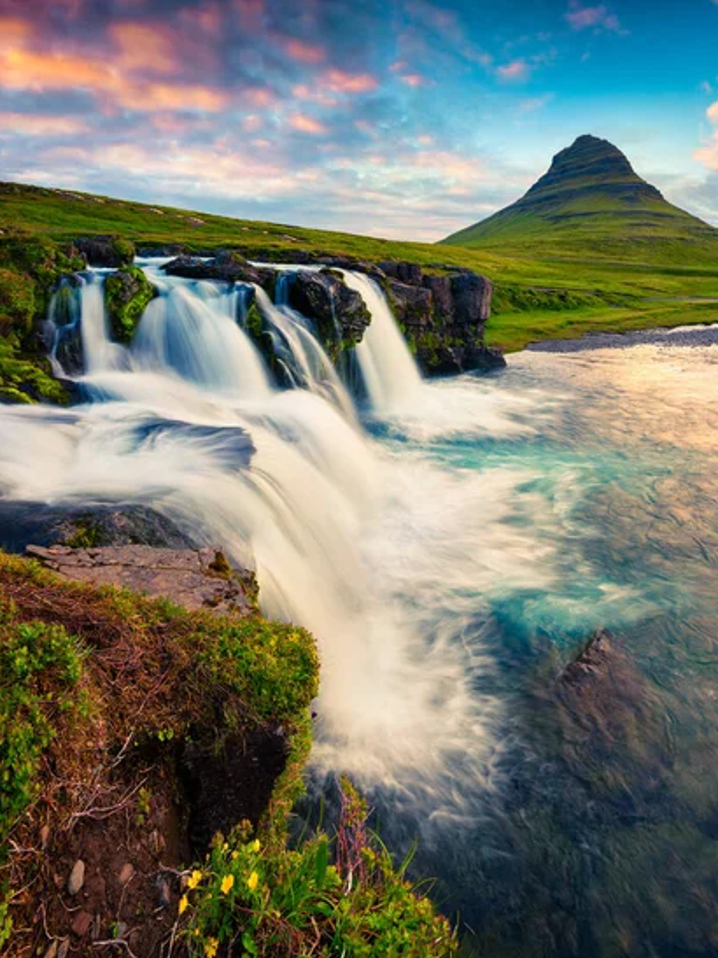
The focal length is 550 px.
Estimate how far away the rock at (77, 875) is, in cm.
342.6
